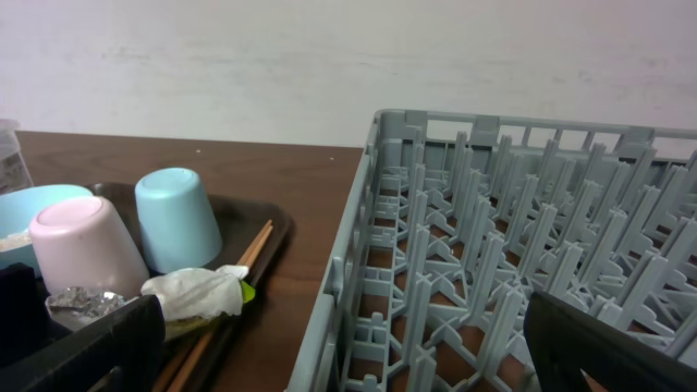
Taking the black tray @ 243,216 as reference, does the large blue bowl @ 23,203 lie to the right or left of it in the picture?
left

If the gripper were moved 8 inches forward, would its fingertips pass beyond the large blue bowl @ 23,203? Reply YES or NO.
NO

